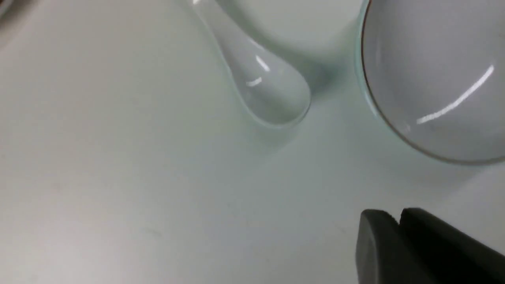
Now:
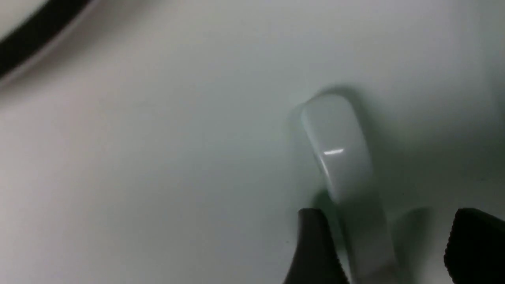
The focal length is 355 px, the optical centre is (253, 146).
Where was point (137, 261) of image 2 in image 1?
[111, 65]
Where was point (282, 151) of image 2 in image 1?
out of view
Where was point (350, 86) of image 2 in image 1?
out of view
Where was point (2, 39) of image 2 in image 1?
out of view
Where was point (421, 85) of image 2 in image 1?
out of view
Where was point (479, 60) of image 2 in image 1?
out of view
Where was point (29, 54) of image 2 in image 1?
out of view
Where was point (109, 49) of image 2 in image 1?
out of view
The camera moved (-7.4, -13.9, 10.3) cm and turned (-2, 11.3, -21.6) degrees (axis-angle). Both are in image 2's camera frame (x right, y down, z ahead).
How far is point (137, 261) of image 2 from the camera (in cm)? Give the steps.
Same point in image 1: (111, 65)
Lens distortion: small
Without the rotation = (111, 65) rotated by (2, -11.3, 21.6) degrees = (70, -22)
Parallax in y = -22 - 261 = -283 px
Pixels from centre = -22 - 146 = -168 px
Depth = (focal length × move down - pixels from centre × move ahead) / parallax = (355 × (-13.9) - (-168) × 10.3) / (-283) = (-4934.5 - (-1730.4)) / (-283) = -3204.1 / (-283) = 11.3 cm
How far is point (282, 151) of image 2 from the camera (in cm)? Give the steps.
Same point in image 1: out of view, so can't triangulate
Depth ≈ 12.0 cm
